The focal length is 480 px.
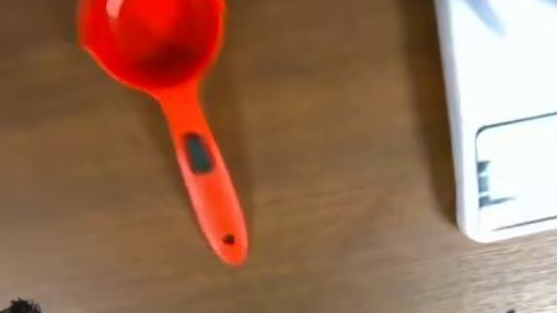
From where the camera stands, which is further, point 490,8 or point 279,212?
point 279,212

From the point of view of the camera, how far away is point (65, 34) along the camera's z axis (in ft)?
0.748

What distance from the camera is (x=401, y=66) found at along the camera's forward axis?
244mm

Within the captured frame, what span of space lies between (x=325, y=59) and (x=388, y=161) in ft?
0.205

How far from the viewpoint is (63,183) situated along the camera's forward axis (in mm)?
236

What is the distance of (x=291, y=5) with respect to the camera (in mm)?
236

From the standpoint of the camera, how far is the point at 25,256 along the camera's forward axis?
0.784ft

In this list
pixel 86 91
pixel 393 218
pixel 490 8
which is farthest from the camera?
pixel 393 218

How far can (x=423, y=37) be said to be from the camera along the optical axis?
24.3 cm

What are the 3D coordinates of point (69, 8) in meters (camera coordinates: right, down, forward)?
(-0.100, -0.071, 0.227)

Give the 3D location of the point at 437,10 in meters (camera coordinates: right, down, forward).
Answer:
(0.077, -0.070, 0.230)

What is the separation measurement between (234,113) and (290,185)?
0.153 feet

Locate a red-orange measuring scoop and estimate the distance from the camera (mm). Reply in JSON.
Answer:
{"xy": [157, 29], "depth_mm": 223}

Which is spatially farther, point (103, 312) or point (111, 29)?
point (103, 312)

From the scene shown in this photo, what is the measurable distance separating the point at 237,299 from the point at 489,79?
167 millimetres

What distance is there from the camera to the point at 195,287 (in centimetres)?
24.9

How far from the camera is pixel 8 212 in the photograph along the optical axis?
0.236 m

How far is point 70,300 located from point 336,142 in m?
0.161
